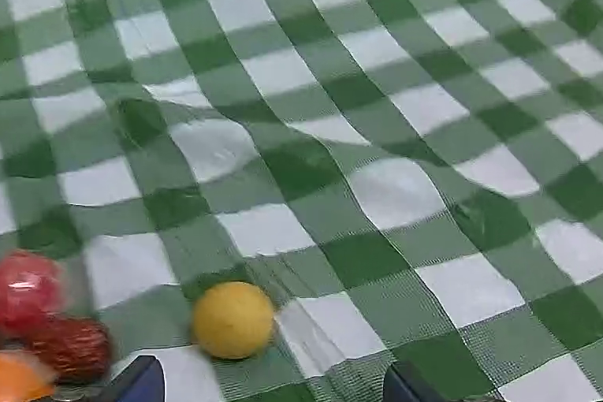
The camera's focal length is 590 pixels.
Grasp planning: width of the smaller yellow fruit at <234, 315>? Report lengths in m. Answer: I'd estimate 0.026 meters.
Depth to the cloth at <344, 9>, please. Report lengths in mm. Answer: It's roughly 353 millimeters from the lens.
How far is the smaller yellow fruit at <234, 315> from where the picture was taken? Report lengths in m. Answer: Maybe 0.188 meters.
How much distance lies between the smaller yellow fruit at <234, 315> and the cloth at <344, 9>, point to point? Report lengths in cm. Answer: They're about 24.2 centimeters apart.
